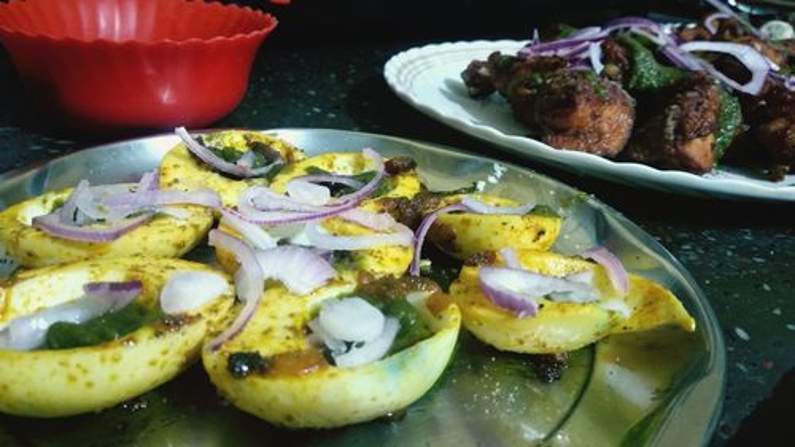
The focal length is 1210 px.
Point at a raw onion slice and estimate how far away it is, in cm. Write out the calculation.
Position in the image: (299, 206)
Opposite edges: (232, 212), (382, 178)
Size in pixels = √((382 − 232)² + (212 − 178)²) = 154 px
True size ≈ 4.3 cm
Depth = focal length × true size ÷ size in pixels = 1210 × 4.3 ÷ 154 = 33.8 cm
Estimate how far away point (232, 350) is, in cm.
27.9
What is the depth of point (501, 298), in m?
0.300
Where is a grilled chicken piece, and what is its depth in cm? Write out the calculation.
Position in the image: (557, 101)
Opposite edges: (469, 64), (630, 132)
Size in pixels = √((630 − 469)² + (132 − 64)²) = 175 px
True size ≈ 6.4 cm
Depth = focal length × true size ÷ size in pixels = 1210 × 6.4 ÷ 175 = 44.3 cm
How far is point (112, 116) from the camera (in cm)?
41.6
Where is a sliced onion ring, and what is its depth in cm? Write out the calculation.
Position in the image: (242, 283)
Opposite edges: (239, 239), (239, 333)
Size in pixels = 333 − 239 = 94 px
True size ≈ 2.3 cm
Depth = focal length × true size ÷ size in pixels = 1210 × 2.3 ÷ 94 = 29.6 cm
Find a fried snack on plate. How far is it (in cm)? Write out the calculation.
Position in the image: (333, 365)
Opposite edges: (212, 380), (457, 326)
Size in pixels = √((457 − 212)² + (380 − 326)²) = 251 px
True size ≈ 5.8 cm
Depth = focal length × true size ÷ size in pixels = 1210 × 5.8 ÷ 251 = 28.0 cm
